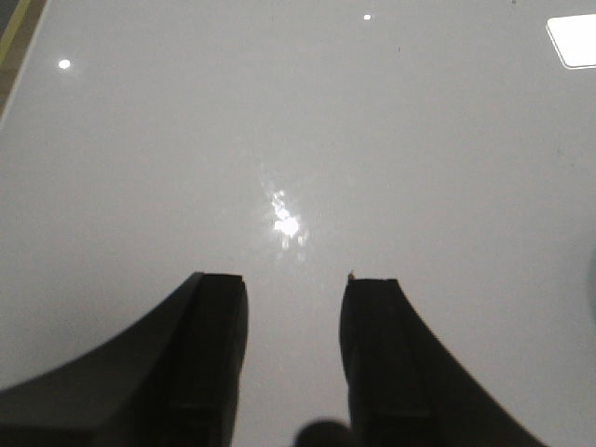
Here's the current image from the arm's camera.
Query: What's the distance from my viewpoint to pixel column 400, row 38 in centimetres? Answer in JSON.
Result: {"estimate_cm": 56.1}
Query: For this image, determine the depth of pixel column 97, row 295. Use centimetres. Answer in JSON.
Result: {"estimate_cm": 41.1}
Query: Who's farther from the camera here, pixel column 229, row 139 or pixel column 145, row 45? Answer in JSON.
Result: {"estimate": "pixel column 145, row 45"}
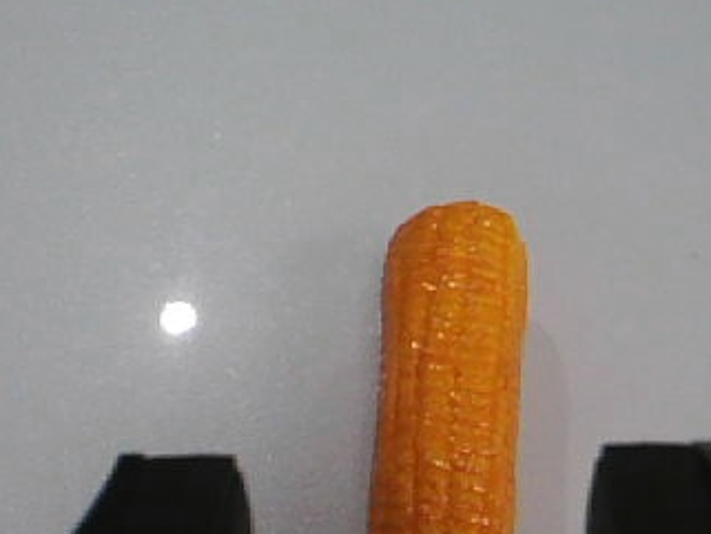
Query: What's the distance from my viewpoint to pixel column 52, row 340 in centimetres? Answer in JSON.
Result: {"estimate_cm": 36.0}
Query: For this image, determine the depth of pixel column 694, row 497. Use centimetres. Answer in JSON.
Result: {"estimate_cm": 10.3}
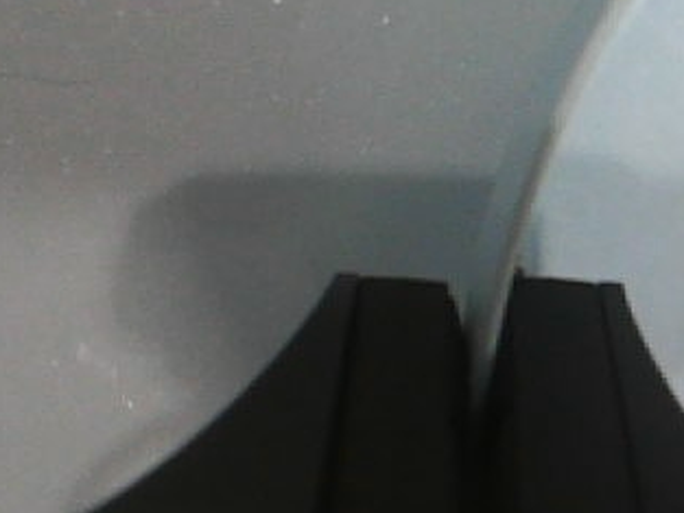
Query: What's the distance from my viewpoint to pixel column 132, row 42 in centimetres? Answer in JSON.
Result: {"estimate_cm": 14.7}
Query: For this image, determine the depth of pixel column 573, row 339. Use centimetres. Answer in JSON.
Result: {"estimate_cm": 10.3}
